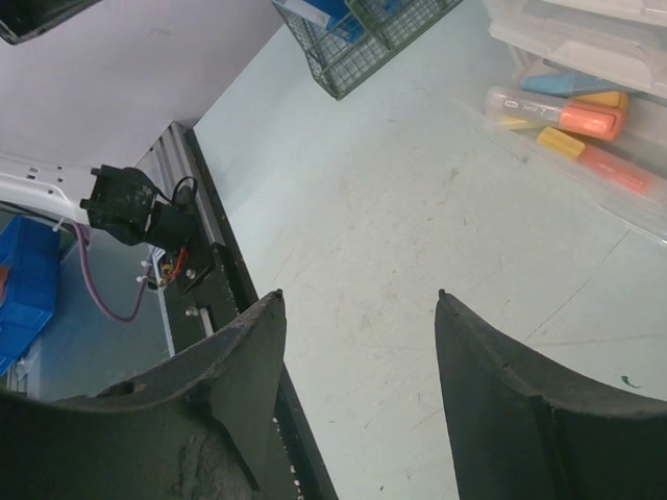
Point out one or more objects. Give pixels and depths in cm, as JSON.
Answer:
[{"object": "drawer", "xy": [638, 200], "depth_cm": 31.2}]

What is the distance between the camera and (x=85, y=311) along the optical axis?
824mm

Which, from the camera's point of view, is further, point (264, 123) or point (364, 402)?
point (264, 123)

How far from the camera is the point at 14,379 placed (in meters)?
0.907

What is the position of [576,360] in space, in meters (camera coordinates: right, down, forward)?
(0.178, 0.081, 0.315)

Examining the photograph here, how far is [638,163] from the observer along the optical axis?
336 mm

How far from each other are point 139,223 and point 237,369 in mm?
563

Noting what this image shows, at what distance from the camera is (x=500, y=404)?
0.077 m

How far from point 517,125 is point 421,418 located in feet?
0.889

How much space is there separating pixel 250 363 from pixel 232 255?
1.764 ft

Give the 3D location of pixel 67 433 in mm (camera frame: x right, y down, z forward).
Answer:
(-26, 18, 45)

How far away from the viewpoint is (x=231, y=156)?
0.720 m

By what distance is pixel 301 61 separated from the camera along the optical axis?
696mm

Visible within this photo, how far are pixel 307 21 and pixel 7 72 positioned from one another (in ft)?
1.655

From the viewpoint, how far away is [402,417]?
38.6 cm

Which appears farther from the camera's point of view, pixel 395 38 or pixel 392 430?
pixel 395 38

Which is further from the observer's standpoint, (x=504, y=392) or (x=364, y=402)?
(x=364, y=402)

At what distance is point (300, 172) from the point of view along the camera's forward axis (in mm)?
597
